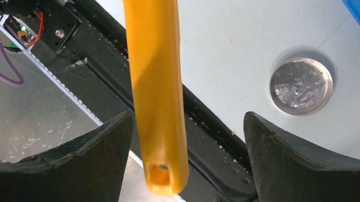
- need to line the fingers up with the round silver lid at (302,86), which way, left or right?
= right
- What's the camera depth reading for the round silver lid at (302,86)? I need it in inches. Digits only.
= 13.5
